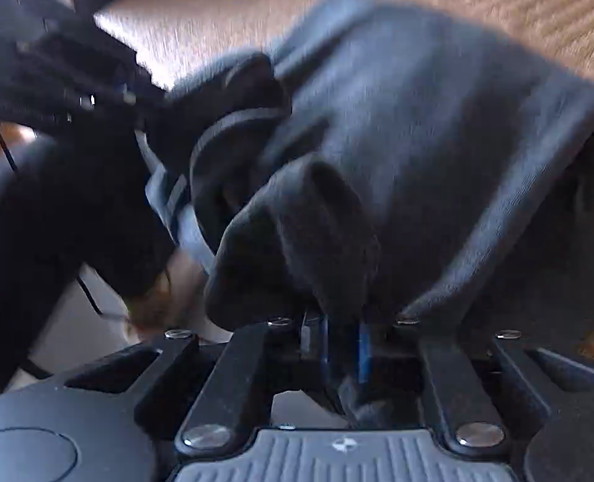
Estimate the distance that separates the surface at (157,44) and the surface at (8,448). Report lengths in cm. No need to be exact. Leave out the unit.
=> 49
the depth at the surface at (157,44) (cm)? No need to be exact. Leave out the unit.
=> 46
What is the distance between the camera and the surface at (260,333) (cm)? No need to be exact. Leave out the unit.
=> 10
Please determine how far apart the surface at (260,333) and the surface at (570,126) are. Report lengths in cm. No need to be exact. Leave out the unit.
=> 17
How far are the surface at (342,111) and the surface at (172,109) from each other (cm)? No need to be exact. Leave out the unit.
=> 9
Which is at less depth: the surface at (570,126) or the surface at (342,111)?
=> surface at (570,126)
Which is at a greater distance from the camera, the surface at (8,448) or the surface at (172,109)?
=> surface at (172,109)
Is the surface at (247,389) more than 3 cm from where the picture was taken?
=> Yes
